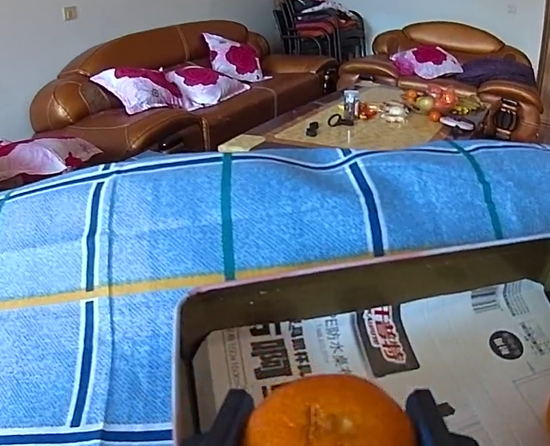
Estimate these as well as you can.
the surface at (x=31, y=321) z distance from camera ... 19.9 cm
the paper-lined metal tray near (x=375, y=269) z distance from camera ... 17.9 cm
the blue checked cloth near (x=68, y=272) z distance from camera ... 21.3 cm
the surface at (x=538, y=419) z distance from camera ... 13.8 cm
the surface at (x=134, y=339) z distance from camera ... 19.6 cm
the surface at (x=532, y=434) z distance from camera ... 13.2 cm
